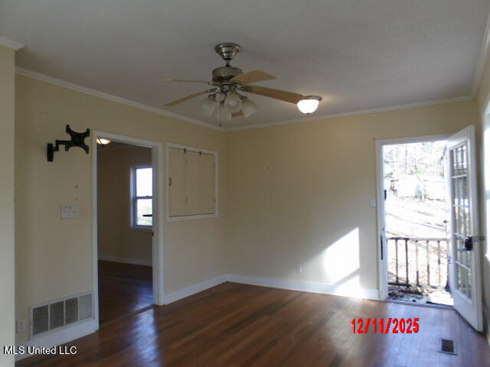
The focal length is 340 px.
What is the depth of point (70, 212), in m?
3.353
